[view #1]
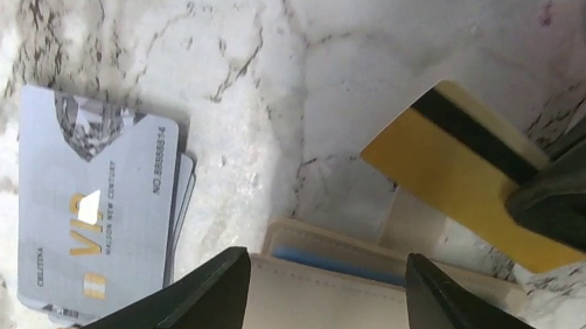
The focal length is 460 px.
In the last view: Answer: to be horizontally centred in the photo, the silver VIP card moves right.
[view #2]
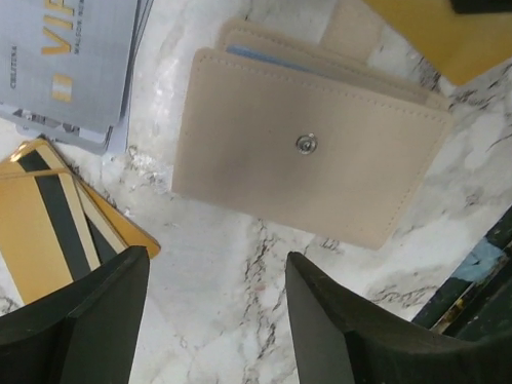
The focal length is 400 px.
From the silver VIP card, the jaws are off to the right as seen in the photo.
